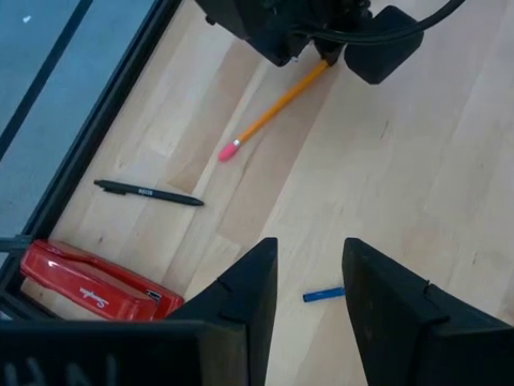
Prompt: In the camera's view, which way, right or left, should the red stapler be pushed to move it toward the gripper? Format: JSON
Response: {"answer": "right"}

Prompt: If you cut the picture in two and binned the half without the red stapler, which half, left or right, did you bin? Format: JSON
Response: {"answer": "right"}

